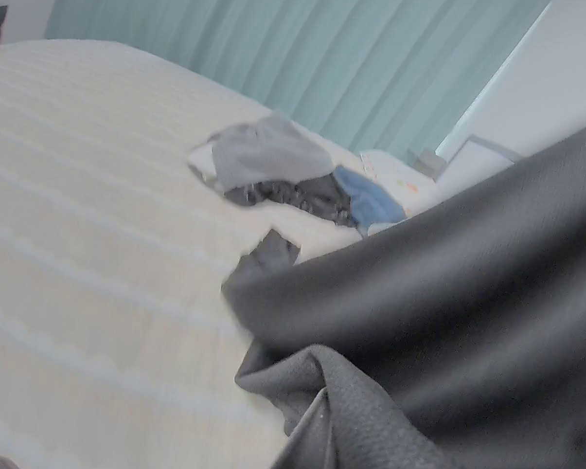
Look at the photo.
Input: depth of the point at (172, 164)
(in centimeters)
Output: 42.0 centimeters
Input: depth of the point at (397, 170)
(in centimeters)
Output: 89.9 centimeters
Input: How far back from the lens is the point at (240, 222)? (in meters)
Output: 0.380 meters
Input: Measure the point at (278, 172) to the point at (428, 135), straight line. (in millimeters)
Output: 1475 millimeters
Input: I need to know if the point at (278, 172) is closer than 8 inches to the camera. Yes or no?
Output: No
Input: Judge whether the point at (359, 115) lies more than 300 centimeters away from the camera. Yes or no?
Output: No
